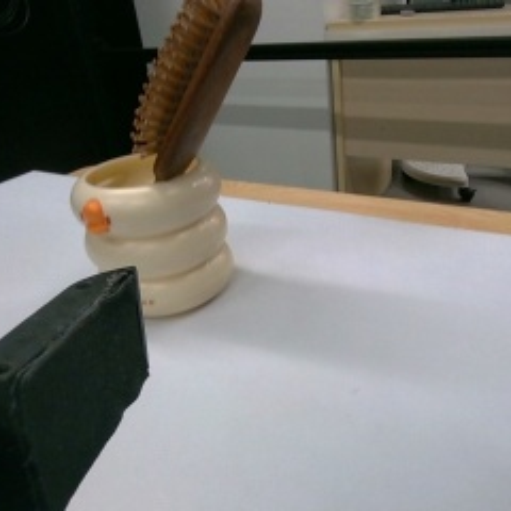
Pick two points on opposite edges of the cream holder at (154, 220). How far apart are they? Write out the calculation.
True size ≈ 9.7 cm
Edges: (86, 245), (227, 223)
Size in pixels = √((227 − 86)² + (245 − 223)²) = 143 px
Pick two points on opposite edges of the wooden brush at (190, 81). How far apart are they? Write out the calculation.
True size ≈ 4.4 cm
Edges: (155, 64), (223, 97)
Size in pixels = √((223 − 155)² + (97 − 64)²) = 76 px
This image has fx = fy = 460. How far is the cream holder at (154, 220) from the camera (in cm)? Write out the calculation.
Distance = focal length × true size ÷ size in pixels = 460 × 9.7 ÷ 143 = 31.2 cm
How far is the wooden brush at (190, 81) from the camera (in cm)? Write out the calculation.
Distance = focal length × true size ÷ size in pixels = 460 × 4.4 ÷ 76 = 26.6 cm
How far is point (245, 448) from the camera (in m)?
0.235
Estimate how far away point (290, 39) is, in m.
1.428
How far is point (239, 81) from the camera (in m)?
1.578
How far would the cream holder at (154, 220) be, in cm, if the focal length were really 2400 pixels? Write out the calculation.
Distance = focal length × true size ÷ size in pixels = 2400 × 9.7 ÷ 143 = 162.8 cm
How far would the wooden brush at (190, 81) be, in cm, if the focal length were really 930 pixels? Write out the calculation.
Distance = focal length × true size ÷ size in pixels = 930 × 4.4 ÷ 76 = 53.8 cm
